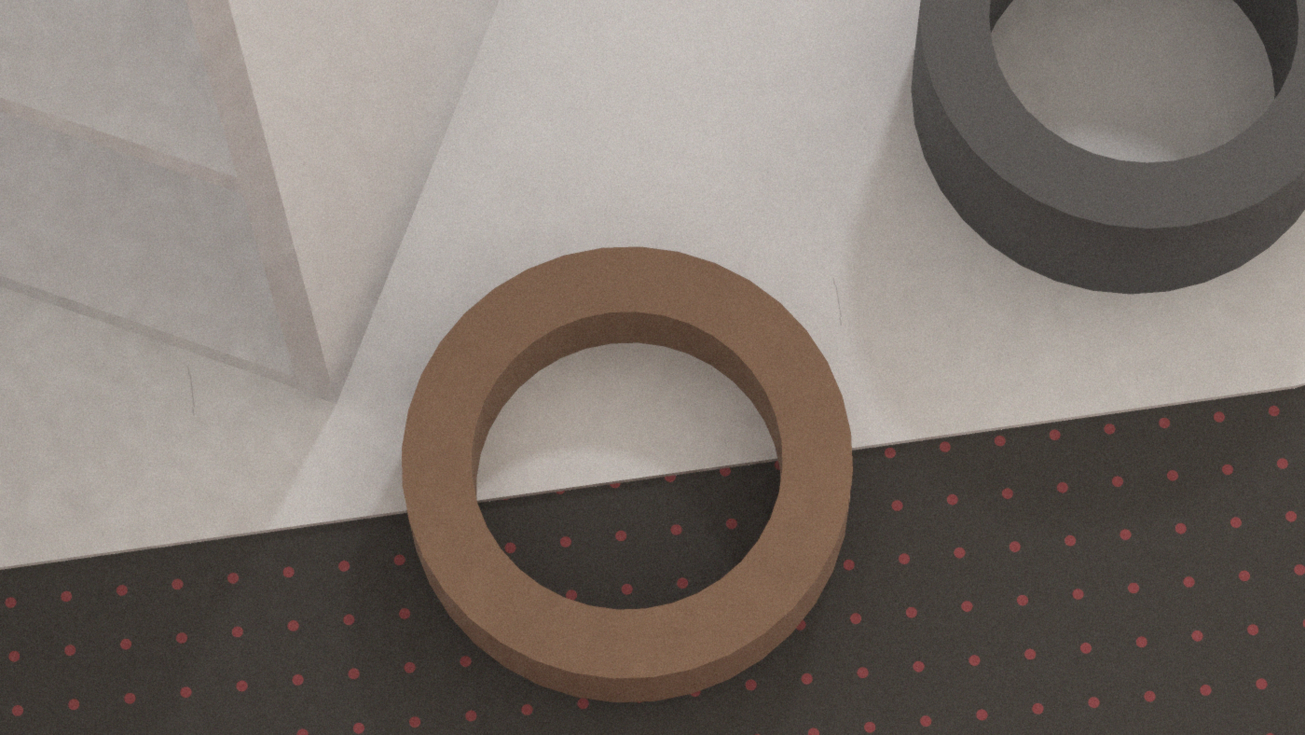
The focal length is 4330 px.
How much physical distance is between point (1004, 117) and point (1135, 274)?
0.056 m

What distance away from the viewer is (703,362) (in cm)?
108.9

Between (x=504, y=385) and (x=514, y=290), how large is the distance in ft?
0.078

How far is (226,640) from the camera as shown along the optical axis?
3.510 ft

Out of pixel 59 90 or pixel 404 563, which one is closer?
pixel 59 90

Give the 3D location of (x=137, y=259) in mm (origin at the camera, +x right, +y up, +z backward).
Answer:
(-129, 27, -1089)

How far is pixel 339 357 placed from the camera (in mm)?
1071

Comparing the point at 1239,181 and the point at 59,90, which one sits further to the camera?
the point at 1239,181

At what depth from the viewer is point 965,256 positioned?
109.7 centimetres

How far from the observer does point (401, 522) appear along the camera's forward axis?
107.9cm

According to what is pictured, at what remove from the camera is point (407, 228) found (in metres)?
1.101

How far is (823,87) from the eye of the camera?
1.112 m

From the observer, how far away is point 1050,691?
106.3 cm

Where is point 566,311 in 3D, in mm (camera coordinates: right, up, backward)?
(-21, 14, -1068)

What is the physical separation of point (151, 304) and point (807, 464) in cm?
17.1

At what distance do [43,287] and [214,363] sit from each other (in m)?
0.047

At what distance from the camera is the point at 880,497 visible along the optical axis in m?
1.079

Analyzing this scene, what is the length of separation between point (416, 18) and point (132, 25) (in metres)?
0.089

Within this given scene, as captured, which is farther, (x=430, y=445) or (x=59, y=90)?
(x=430, y=445)

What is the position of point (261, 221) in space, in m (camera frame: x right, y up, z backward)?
(-0.087, 0.033, -0.968)

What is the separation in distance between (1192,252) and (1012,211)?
0.046m
